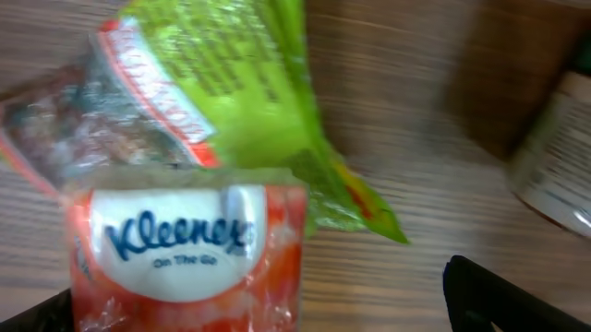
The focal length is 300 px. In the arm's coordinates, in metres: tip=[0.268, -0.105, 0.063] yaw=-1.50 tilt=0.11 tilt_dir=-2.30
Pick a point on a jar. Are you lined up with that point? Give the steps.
Jar: at (554, 147)
Spot straight below the gripper: (284, 157)
Gap right in the image ≈ 0.112 m
Gap up in the image ≈ 0.022 m
Image right, in the arm's axes = (cos(yaw), sin(yaw)) = (cos(-1.50), sin(-1.50)) = (0.071, -0.997)
Image up, in the arm's axes = (-sin(yaw), cos(yaw)) = (0.997, 0.071)
Move = gap right × image right + gap up × image up = 0.112 × (0.071, -0.997) + 0.022 × (0.997, 0.071) = (0.030, -0.110) m
Goal = tip + move = (0.268, -0.105) + (0.030, -0.110) = (0.298, -0.215) m
Length of the move = √(0.030² + (-0.110)²) = 0.114 m
Lined up (within 0.02 m)? 0.114 ≥ 0.02, so no
